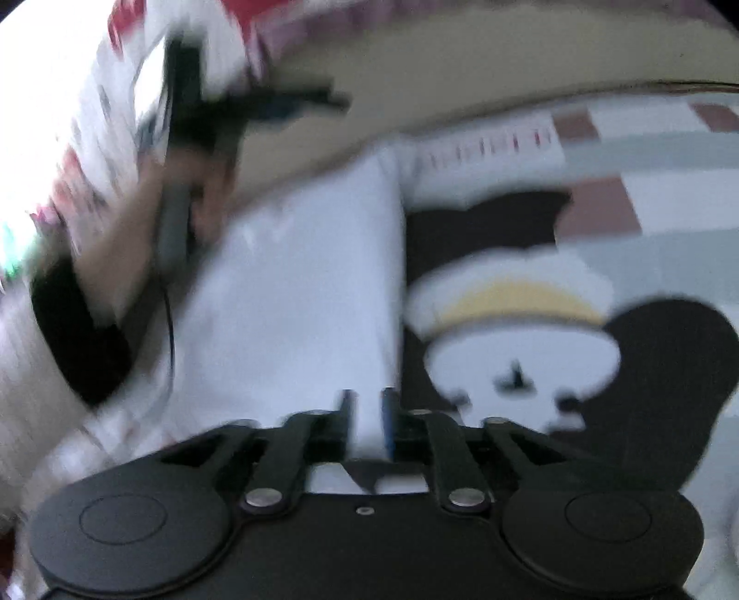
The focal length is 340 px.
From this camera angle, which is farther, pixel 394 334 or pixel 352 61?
pixel 352 61

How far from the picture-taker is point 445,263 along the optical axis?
0.862ft

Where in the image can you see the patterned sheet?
(670, 194)

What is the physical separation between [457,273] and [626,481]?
0.214 metres

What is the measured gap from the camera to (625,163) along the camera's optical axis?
0.203 m

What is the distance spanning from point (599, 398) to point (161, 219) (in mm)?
316

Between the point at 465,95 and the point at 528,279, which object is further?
the point at 465,95

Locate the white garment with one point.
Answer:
[296,296]

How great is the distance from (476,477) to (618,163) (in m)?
0.297

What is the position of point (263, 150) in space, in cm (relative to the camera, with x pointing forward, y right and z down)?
(51.7, -16.8, -28.9)

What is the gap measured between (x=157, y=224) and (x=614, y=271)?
33.1cm

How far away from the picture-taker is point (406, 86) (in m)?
0.370

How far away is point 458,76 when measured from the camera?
0.339m

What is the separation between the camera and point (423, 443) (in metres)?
0.088

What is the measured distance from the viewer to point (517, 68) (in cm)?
30.2

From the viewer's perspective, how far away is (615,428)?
0.445 feet

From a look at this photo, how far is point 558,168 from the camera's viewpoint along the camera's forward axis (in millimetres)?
244

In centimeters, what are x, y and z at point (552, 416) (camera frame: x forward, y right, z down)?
(16.1, 10.5, 5.3)

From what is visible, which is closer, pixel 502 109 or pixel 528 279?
pixel 528 279
